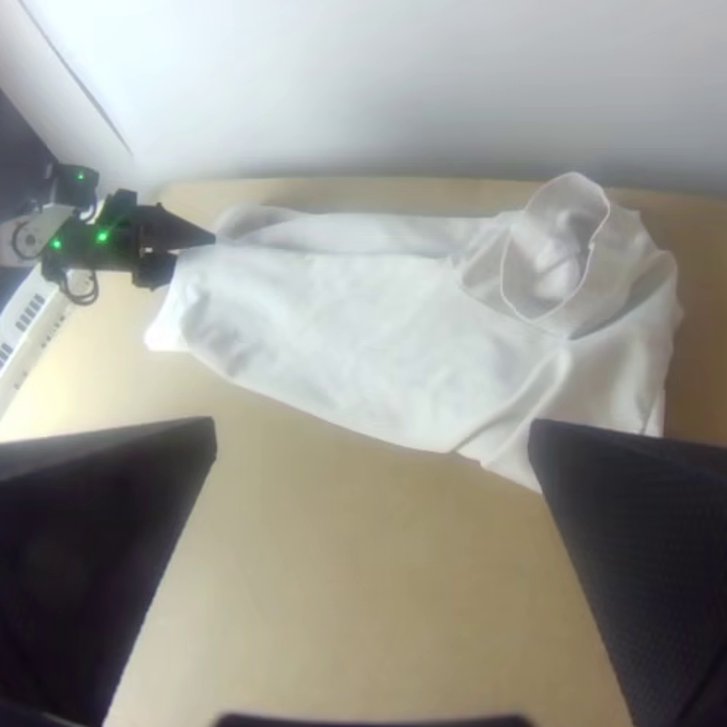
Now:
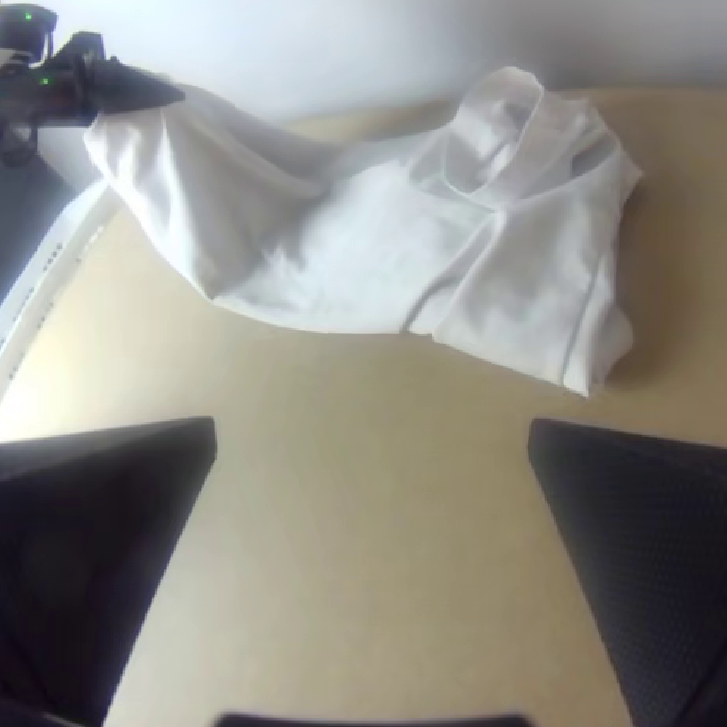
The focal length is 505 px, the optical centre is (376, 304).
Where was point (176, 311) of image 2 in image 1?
[190, 367]
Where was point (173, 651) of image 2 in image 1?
[182, 706]
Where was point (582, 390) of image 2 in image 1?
hidden
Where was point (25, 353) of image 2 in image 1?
[28, 373]
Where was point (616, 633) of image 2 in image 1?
on the gripper
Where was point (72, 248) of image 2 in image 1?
hidden
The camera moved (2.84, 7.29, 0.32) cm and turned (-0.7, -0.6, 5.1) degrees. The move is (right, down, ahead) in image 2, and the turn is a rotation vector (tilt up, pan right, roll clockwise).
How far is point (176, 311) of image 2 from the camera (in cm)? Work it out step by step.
Match in image 1: (190, 367)
Lens distortion: too large to triangulate
Estimated depth ≈ 52.6 cm
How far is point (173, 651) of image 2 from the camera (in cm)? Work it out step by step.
Match in image 1: (182, 706)
Lens distortion: too large to triangulate
Estimated depth ≈ 28.9 cm
